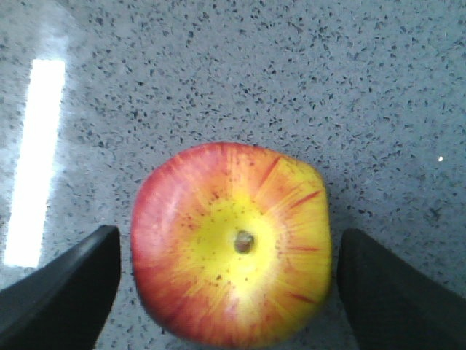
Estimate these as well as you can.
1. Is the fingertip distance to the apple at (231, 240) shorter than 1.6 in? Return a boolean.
True
